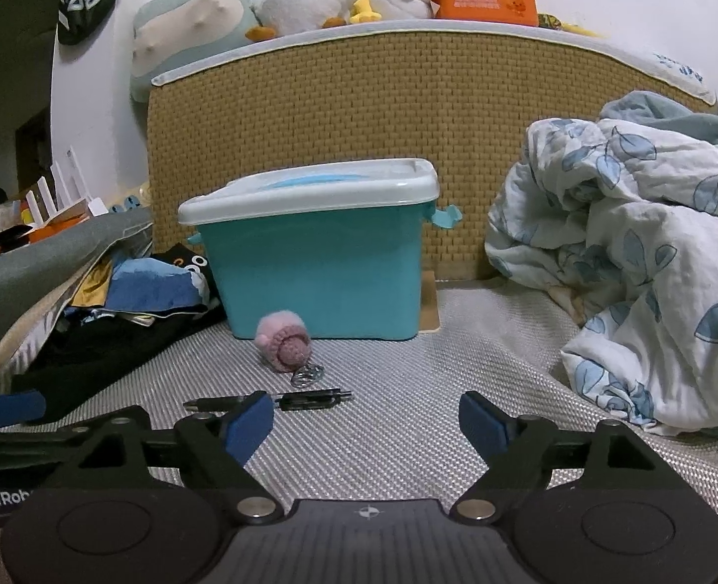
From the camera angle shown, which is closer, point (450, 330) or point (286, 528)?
point (286, 528)

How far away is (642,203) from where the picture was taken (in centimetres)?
23.2

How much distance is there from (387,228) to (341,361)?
0.131 metres

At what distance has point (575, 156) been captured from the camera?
0.282 m

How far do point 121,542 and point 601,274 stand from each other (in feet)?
1.327

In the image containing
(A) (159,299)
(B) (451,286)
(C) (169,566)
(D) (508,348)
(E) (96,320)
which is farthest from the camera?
(B) (451,286)

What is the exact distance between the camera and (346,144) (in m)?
0.554

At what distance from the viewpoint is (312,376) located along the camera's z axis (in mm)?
320

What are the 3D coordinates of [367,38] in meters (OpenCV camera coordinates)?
(0.012, -0.413, 0.501)

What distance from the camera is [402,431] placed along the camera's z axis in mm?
248

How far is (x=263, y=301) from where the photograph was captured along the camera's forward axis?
1.256 ft

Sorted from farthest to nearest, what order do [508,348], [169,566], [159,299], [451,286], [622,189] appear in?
[451,286] > [159,299] > [508,348] > [622,189] > [169,566]

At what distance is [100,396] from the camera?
306 mm

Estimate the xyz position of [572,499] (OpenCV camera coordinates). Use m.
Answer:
(0.039, 0.037, 0.051)

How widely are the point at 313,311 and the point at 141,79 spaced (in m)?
0.672

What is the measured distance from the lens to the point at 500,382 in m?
0.282

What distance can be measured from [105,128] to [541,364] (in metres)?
0.886

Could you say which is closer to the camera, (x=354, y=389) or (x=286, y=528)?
(x=286, y=528)

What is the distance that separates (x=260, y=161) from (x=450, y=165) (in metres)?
0.305

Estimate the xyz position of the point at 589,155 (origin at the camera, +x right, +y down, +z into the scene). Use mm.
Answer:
(205, -126, 270)

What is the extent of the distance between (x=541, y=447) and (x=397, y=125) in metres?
0.552

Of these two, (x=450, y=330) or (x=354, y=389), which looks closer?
(x=354, y=389)

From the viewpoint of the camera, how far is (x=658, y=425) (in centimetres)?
19.4
